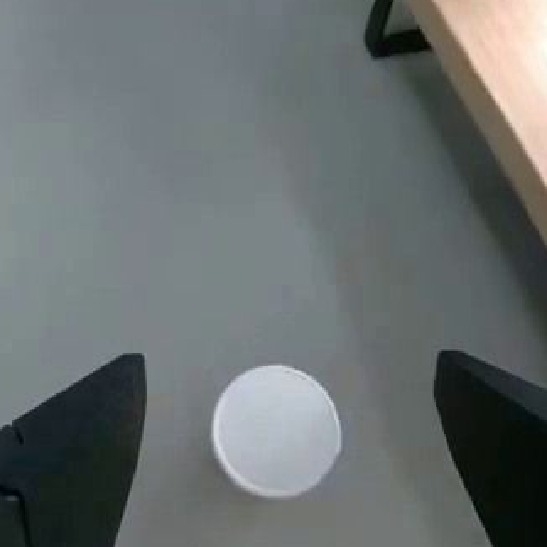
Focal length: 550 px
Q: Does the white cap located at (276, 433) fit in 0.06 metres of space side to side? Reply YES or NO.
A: YES.
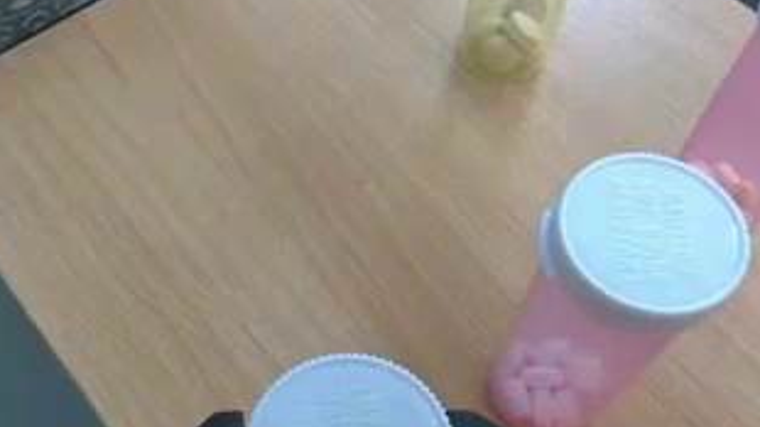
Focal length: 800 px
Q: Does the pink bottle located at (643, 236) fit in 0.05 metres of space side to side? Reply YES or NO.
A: YES.
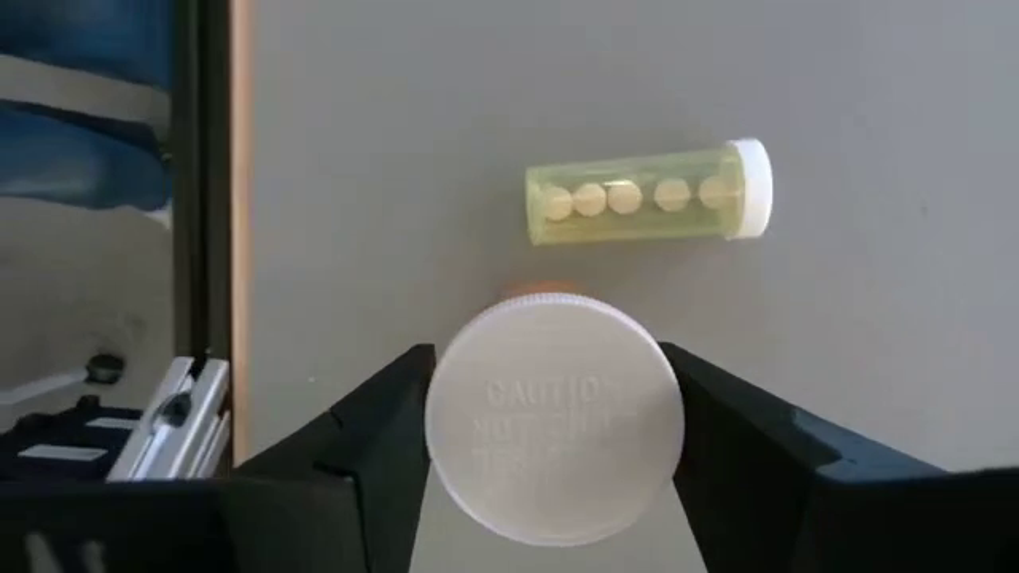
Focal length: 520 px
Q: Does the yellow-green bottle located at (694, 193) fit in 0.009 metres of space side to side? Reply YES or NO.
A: NO.
